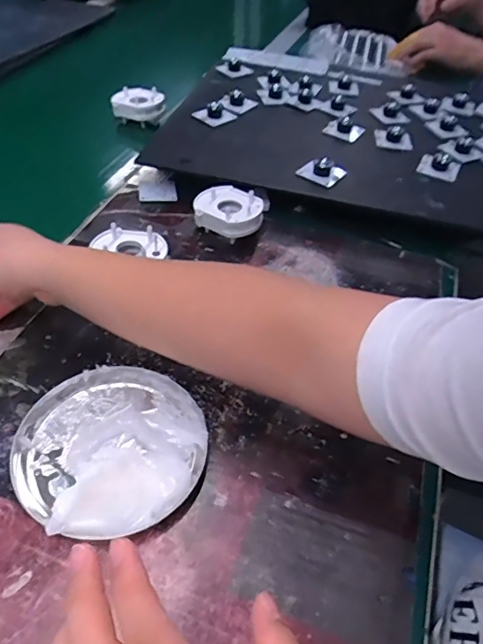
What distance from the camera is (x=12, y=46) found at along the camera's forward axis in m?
0.912

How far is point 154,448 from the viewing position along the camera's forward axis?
35.1 centimetres

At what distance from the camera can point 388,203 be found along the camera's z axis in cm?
52.9

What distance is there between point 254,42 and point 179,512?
2702mm

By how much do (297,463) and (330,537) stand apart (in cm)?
5.4

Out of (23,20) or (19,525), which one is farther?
(23,20)

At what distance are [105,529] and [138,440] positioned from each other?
0.221ft

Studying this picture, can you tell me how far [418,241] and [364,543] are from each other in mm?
361

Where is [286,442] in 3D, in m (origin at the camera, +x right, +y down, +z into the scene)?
(0.033, 0.089, 0.370)

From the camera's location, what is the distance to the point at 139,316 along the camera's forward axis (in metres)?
0.346

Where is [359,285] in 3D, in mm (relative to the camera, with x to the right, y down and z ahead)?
(120, -37, 506)

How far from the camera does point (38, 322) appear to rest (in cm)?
43.8

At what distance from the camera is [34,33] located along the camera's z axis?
0.966m

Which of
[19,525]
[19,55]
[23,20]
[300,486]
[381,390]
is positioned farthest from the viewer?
[23,20]

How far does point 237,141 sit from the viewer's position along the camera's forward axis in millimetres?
619

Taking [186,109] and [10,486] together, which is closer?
[10,486]

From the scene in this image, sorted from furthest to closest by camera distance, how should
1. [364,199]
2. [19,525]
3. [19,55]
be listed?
[19,55] > [364,199] > [19,525]

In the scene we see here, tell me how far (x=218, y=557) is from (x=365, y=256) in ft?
1.116

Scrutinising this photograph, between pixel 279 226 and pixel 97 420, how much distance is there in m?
0.298

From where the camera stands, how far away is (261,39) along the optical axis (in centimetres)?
255.2

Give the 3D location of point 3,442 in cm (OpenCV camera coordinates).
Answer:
(-16.8, 8.5, 35.3)

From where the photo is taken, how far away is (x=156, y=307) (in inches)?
13.39

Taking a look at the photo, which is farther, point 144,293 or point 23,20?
point 23,20
